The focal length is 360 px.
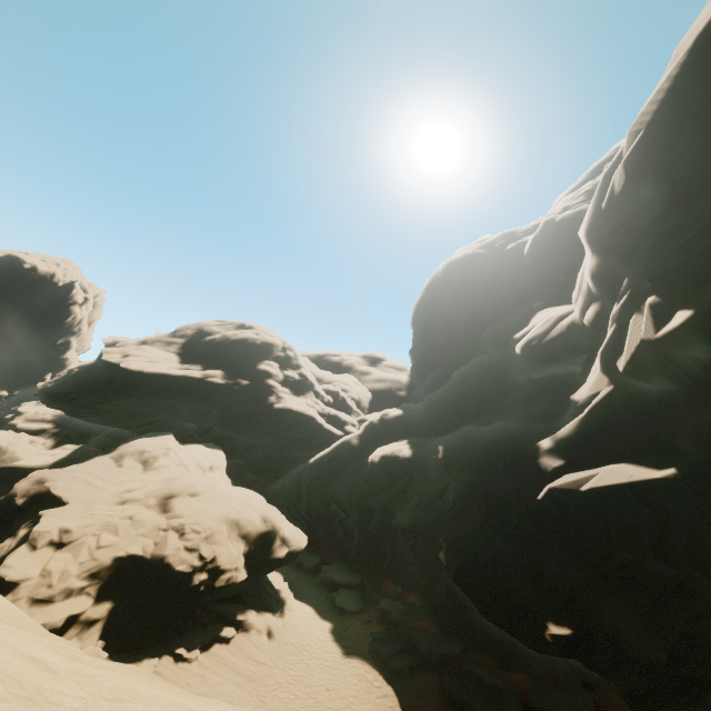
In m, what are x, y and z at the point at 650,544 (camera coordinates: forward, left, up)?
(14.94, -12.39, -7.96)

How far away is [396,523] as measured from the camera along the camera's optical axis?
1170 inches

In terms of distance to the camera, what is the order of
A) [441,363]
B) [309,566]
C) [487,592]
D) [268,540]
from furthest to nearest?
[441,363], [309,566], [268,540], [487,592]

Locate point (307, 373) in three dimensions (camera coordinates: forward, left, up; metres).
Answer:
(53.88, 7.32, -2.78)

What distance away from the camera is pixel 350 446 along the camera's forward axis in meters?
43.1

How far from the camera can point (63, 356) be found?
216ft

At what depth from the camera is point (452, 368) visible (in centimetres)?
5869

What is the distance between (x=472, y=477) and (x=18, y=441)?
57051 mm

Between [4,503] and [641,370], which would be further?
[4,503]

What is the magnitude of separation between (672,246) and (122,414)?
46.7m

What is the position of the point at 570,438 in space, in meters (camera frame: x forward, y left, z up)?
(21.06, -12.74, -4.90)

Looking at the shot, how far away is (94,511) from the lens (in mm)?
20016

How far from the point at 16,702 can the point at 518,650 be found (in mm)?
26553

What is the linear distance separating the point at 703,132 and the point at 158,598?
1256 inches

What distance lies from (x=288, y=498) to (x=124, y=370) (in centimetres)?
2233

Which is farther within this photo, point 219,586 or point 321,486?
point 321,486

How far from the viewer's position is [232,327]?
162ft

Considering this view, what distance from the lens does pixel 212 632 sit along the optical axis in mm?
19000

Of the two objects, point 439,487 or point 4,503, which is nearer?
point 4,503

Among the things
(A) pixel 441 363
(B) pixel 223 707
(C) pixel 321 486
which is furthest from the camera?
(A) pixel 441 363

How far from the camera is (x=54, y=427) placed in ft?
171

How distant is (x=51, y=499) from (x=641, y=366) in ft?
107

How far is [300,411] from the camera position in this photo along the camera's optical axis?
4628cm
